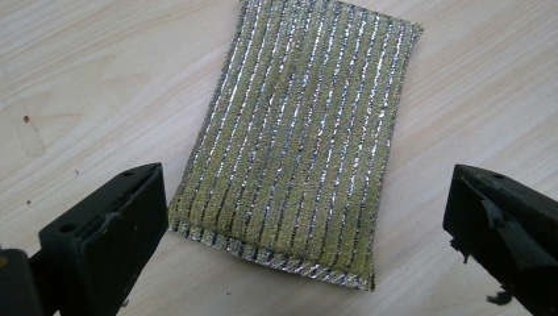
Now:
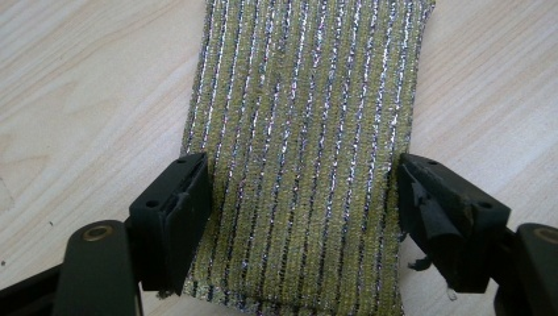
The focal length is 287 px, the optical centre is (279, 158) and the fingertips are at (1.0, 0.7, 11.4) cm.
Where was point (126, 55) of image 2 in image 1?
[162, 39]
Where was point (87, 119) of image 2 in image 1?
[120, 87]
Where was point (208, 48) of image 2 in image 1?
[239, 39]
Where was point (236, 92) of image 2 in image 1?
[257, 77]
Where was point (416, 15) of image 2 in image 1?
[407, 36]
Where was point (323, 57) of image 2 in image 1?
[331, 58]
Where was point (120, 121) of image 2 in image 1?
[150, 93]
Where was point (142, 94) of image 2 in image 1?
[172, 72]
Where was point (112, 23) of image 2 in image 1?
[152, 11]
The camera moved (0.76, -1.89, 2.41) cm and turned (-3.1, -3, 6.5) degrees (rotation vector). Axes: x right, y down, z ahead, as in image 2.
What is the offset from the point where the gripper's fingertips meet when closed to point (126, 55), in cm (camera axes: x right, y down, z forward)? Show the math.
In image 1: (162, 39)
Lens distortion: small
Corrected for the turn = (162, 39) rotated by (3.1, 3, -6.5) degrees = (163, 36)
Parallax in x = 163 - 126 = 37 px
Pixels from centre = 163 - 279 = -116 px
Depth = (focal length * move right - pixels from centre * move ahead) / parallax = (287 * 0.76 - (-116) * 2.41) / 37 = (218.12 - (-279.56)) / 37 = 497.68 / 37 = 13.5 cm
Right of the camera = (x - centre x) * depth / focal length = (126 - 279) * 13.5 / 287 = -7.2 cm
Down from the camera = (y - centre y) * depth / focal length = (55 - 158) * 13.5 / 287 = -4.8 cm
Offset = (right, down, depth) - fingertips = (-7.2, -4.8, 13.5) - (1.0, 0.7, 11.4) = (-8.2, -5.5, 2.1) cm
Between the fingers? no
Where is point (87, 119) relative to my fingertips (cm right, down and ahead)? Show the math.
In image 1: (120, 87)
Lens distortion: small
Corrected for the turn = (120, 87) rotated by (3.1, 3, -6.5) degrees = (129, 90)
Parallax in x = 129 - 87 = 42 px
Pixels from centre = 129 - 279 = -150 px
Depth = (focal length * move right - pixels from centre * move ahead) / parallax = (287 * 0.76 - (-150) * 2.41) / 42 = (218.12 - (-361.5)) / 42 = 579.62 / 42 = 13.8 cm
Right of the camera = (x - centre x) * depth / focal length = (87 - 279) * 13.8 / 287 = -9.2 cm
Down from the camera = (y - centre y) * depth / focal length = (119 - 158) * 13.8 / 287 = -1.9 cm
Offset = (right, down, depth) - fingertips = (-9.2, -1.9, 13.8) - (1.0, 0.7, 11.4) = (-10.2, -2.6, 2.4) cm
Between the fingers? no
